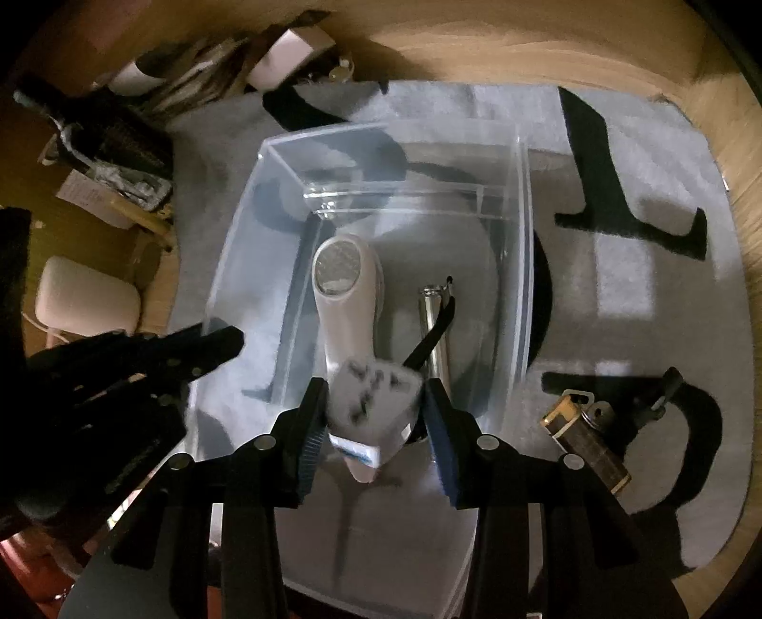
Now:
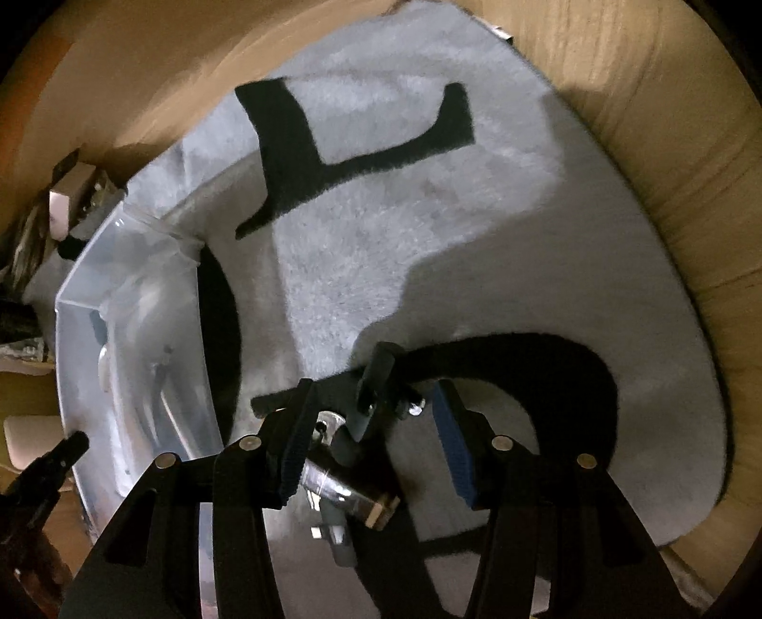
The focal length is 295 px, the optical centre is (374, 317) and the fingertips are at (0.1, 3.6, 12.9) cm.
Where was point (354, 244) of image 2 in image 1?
[650, 291]
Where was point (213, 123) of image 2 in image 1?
[527, 97]
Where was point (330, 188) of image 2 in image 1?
[638, 238]
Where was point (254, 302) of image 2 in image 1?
[570, 289]
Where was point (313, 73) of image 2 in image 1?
[612, 120]
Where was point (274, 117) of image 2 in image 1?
[590, 138]
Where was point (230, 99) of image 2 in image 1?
[553, 91]
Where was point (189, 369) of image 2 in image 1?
[464, 308]
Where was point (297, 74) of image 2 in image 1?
[600, 110]
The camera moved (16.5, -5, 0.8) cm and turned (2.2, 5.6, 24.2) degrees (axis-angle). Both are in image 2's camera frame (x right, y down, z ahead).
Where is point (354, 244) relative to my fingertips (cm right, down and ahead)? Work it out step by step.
Same point in image 1: (650, 291)
Lens distortion: too large to triangulate
Estimated depth: about 14.9 cm
Right of the camera = (x - centre x) * depth / focal length = (354 - 374) * 14.9 / 295 = -1.0 cm
Down from the camera = (y - centre y) * depth / focal length = (244 - 317) * 14.9 / 295 = -3.7 cm
From the fingertips = (right, down, depth) - fingertips = (-1.0, -3.7, 14.9) - (0.1, 3.6, 12.9) = (-1.1, -7.3, 2.0) cm
Between the fingers? no
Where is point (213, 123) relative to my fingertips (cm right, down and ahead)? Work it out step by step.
Same point in image 1: (527, 97)
Lens distortion: too large to triangulate
Estimated depth: about 18.6 cm
Right of the camera: about -14.0 cm
Down from the camera: about -16.9 cm
From the fingertips = (right, down, depth) - fingertips = (-14.0, -16.9, 18.6) - (0.1, 3.6, 12.9) = (-14.1, -20.5, 5.7) cm
Between the fingers? no
